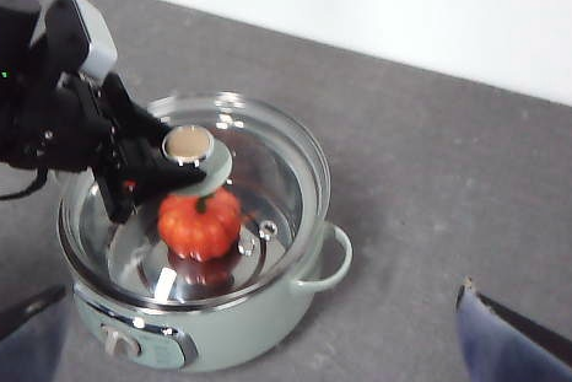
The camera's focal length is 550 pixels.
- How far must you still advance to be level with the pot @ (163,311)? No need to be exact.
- That'd be 25 cm.
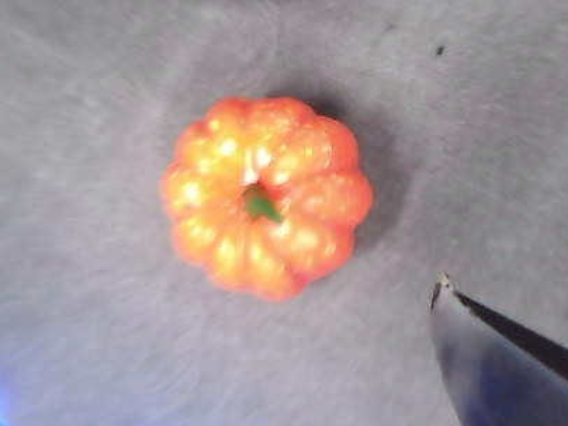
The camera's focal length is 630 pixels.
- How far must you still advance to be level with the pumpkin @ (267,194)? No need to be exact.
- That'd be 12 cm.
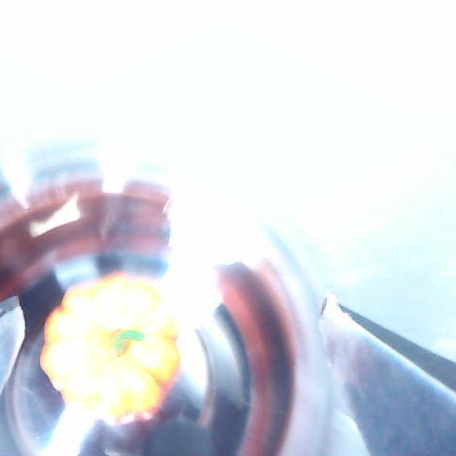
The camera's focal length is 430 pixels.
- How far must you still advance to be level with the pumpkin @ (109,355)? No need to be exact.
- That'd be 9 cm.
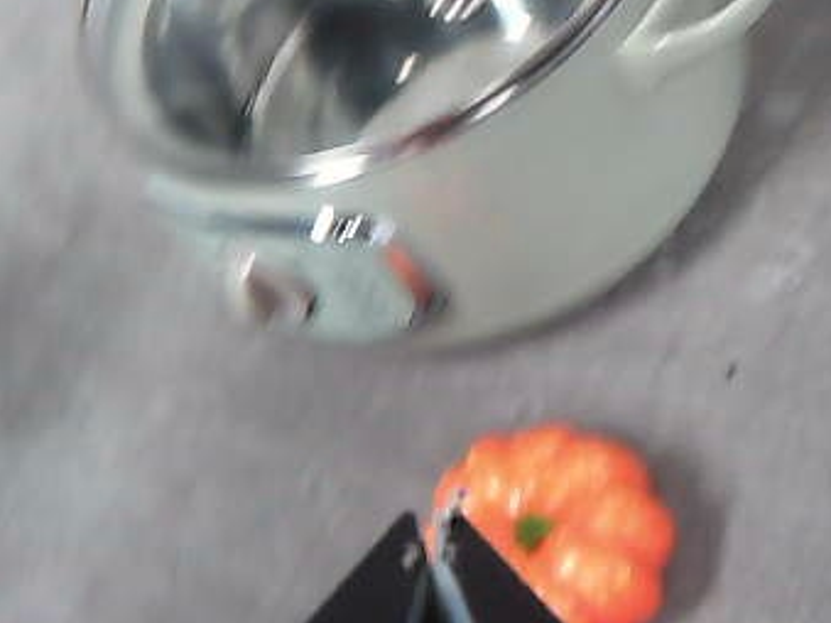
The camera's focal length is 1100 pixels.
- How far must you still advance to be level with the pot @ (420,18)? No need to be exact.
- That'd be 40 cm.
